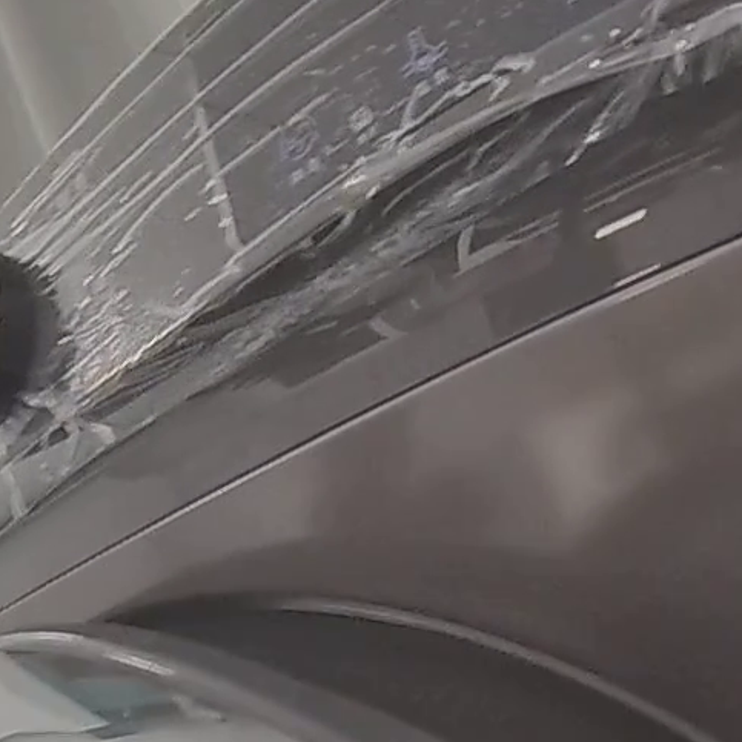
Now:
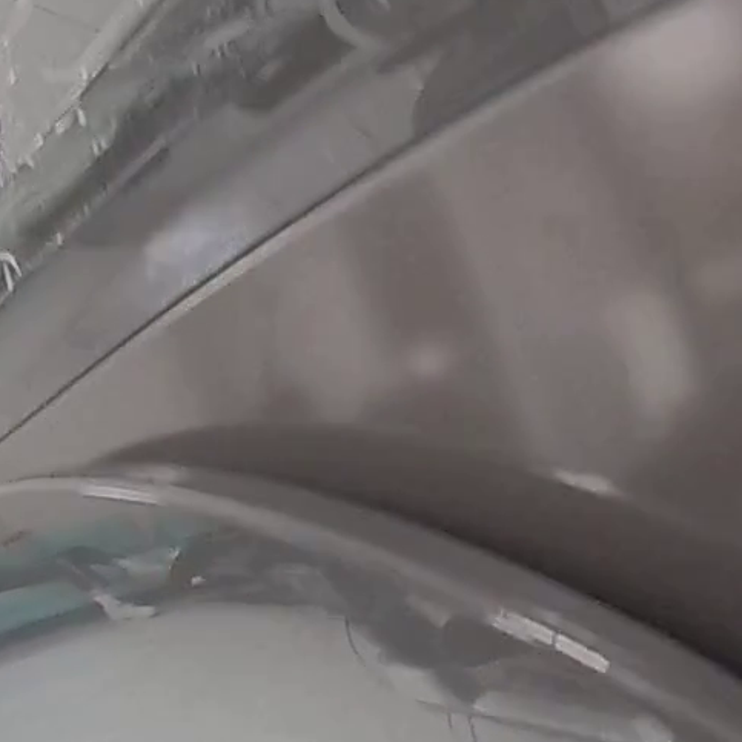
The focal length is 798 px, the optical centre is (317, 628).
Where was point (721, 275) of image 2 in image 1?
[594, 469]
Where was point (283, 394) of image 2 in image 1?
[322, 537]
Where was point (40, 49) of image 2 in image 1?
[141, 284]
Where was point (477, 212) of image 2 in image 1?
[452, 430]
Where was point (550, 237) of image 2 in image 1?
[497, 446]
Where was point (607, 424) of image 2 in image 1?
[533, 555]
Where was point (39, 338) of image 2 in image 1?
[124, 490]
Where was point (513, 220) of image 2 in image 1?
[475, 436]
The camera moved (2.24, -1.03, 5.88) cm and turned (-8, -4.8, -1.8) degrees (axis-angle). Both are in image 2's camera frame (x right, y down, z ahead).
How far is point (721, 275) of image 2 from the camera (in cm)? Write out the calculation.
Same point in image 1: (594, 469)
Lens distortion: too large to triangulate
Depth: about 7.4 cm
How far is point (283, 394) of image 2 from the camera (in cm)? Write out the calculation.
Same point in image 1: (322, 537)
Lens distortion: small
Without the rotation = (322, 537) rotated by (8, 4.8, 1.8) degrees = (395, 422)
Shift in x = 395 - 283 = 112 px
Pixels from centre = 395 - 317 = 78 px
Depth = (focal length * move right - pixels from centre * move ahead) / shift = (798 * 2.24 - 78 * 5.88) / 112 = (1787.52 - 458.64) / 112 = 1328.88 / 112 = 11.9 cm
